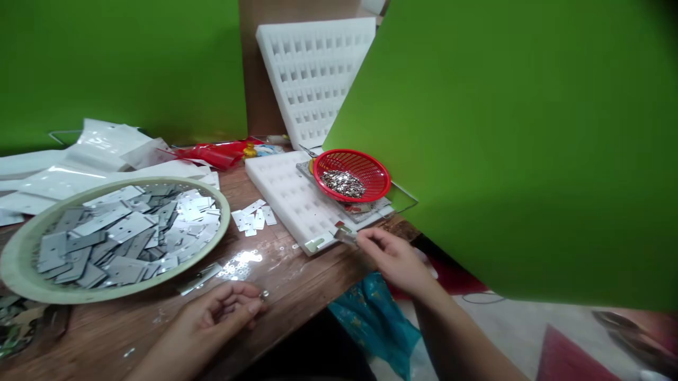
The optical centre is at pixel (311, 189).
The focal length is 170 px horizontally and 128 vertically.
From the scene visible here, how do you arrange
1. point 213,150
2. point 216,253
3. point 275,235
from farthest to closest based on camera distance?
1. point 213,150
2. point 275,235
3. point 216,253

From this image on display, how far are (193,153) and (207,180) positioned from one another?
11.8 cm

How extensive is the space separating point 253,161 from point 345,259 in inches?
15.06

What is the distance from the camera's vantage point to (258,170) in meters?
0.419

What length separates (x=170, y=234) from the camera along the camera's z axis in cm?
25.7

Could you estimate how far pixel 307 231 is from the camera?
0.323 metres

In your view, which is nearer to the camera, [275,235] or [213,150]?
[275,235]

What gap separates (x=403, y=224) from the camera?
0.465 m

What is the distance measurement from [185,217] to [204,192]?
0.223 feet

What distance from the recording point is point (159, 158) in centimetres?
41.2

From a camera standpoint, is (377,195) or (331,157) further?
(331,157)

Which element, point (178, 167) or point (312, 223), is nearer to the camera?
point (312, 223)

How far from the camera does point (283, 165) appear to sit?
17.78 inches

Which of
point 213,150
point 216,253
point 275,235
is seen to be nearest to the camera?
point 216,253

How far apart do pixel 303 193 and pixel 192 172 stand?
264 millimetres

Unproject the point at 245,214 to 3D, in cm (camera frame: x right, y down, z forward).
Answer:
(-15.0, 7.6, 38.1)

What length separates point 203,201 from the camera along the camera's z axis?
1.010 feet

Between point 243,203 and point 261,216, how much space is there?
2.48 inches

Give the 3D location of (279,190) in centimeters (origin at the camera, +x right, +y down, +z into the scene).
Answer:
(-7.2, 0.2, 39.0)

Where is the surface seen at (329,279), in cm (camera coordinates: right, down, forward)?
(3.5, 23.0, 31.8)

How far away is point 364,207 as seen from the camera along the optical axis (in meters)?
0.370

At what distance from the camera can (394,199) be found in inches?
15.68

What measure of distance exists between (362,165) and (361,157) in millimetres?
29
